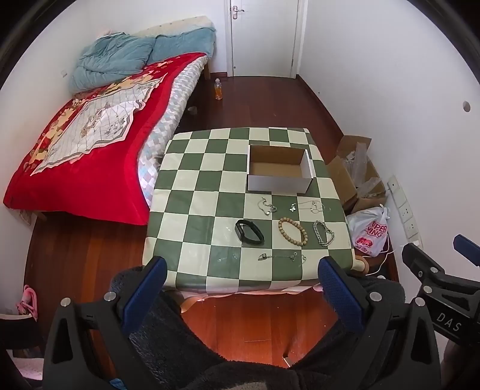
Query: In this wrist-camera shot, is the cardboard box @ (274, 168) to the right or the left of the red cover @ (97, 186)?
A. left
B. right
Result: B
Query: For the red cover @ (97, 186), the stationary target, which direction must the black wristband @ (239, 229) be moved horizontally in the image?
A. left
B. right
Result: A
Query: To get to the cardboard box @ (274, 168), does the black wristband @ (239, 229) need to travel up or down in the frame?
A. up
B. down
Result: A
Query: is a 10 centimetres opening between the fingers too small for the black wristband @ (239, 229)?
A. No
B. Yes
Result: A
